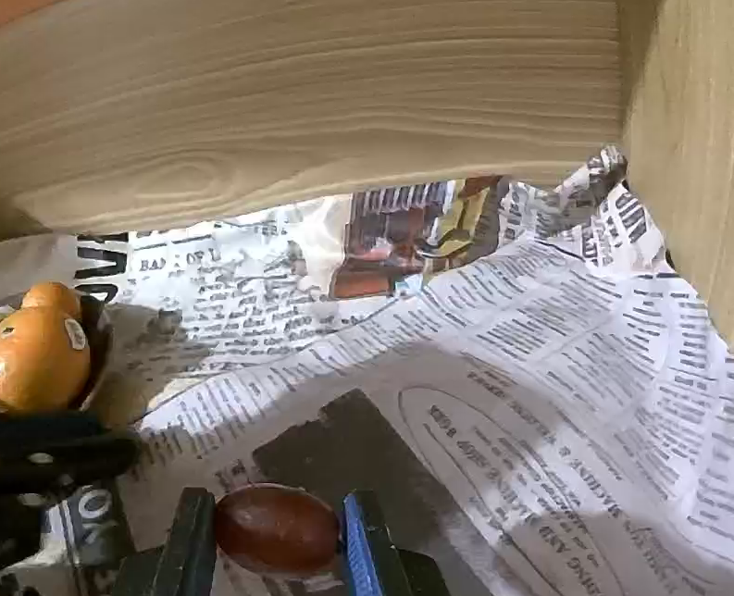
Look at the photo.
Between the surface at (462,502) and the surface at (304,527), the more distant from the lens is the surface at (462,502).
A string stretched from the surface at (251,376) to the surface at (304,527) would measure 16 cm.
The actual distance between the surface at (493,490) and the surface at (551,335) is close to 10 cm.
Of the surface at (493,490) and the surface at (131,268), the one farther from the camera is the surface at (131,268).
